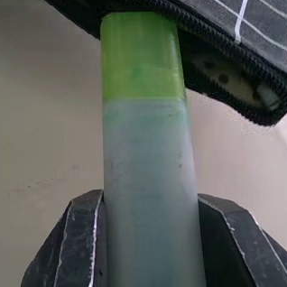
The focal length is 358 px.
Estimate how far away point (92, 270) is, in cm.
6.2
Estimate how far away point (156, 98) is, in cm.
9.3
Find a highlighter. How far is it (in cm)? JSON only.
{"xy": [140, 136], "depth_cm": 8.9}
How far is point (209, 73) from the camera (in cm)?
11.3
